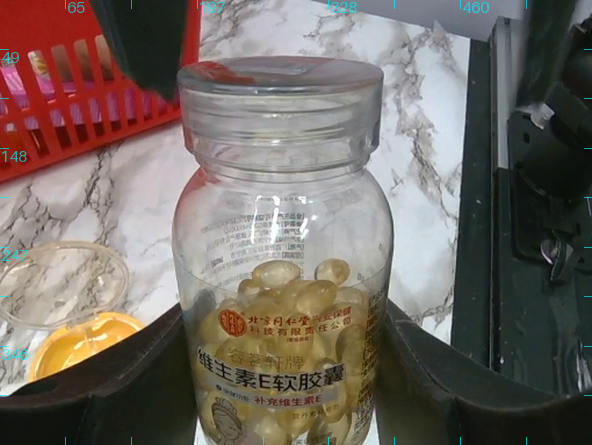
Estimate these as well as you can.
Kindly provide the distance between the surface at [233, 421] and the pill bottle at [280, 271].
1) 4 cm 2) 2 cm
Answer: 1
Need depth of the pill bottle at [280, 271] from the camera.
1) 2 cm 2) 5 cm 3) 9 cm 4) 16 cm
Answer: 3
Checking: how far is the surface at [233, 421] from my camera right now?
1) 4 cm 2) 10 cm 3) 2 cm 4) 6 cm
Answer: 2
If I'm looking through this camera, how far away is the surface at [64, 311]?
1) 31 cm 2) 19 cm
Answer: 1
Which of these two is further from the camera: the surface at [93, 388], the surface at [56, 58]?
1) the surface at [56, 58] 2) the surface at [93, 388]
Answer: 1
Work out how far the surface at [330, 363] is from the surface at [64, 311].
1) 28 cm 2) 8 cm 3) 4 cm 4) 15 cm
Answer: 1
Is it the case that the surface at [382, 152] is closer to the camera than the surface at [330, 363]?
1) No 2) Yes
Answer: 1
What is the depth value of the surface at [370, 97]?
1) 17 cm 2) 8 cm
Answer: 2
